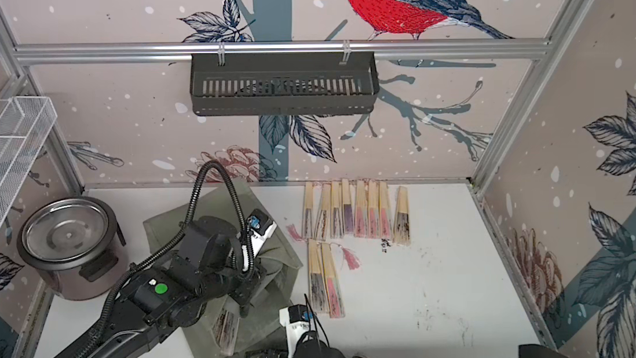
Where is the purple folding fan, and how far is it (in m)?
(346, 198), 1.188 m
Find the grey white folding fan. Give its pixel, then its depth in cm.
(402, 215), 114.8 cm
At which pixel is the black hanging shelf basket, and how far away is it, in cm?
(220, 83), 95.6 cm
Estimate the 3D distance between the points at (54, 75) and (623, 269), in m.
1.256
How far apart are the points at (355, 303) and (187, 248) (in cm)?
57.1
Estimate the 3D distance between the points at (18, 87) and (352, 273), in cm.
89.1
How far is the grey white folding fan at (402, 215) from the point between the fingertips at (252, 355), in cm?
59.8
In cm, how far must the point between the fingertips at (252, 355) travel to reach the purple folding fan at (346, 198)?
56.5
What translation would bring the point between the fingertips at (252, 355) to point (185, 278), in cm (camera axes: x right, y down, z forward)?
-8.8, -17.9, -23.9
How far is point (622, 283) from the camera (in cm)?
76.5
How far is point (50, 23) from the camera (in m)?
0.909
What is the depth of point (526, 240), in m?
1.056
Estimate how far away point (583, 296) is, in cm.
86.5
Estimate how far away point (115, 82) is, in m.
1.036
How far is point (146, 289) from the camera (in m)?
0.525
